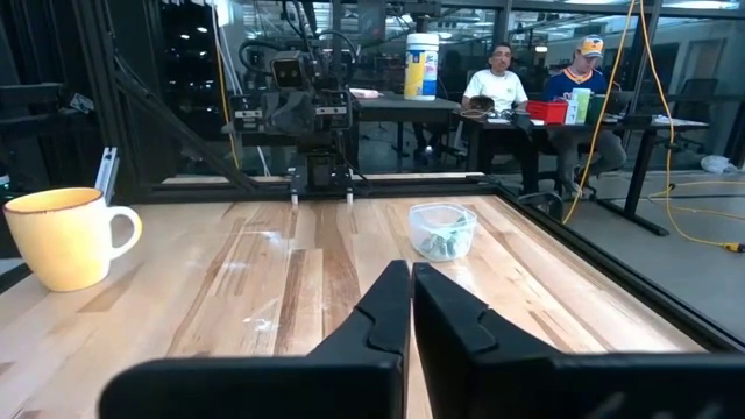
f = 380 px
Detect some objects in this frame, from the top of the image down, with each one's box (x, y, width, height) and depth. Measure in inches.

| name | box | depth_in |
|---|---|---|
| black office chair | [672, 78, 46, 76] | 143.4 |
| black desk | [356, 92, 103, 80] | 46.4 |
| red box | [526, 100, 42, 25] | 94.9 |
| yellow mug | [3, 187, 139, 105] | 16.0 |
| clear plastic container | [409, 203, 68, 59] | 19.9 |

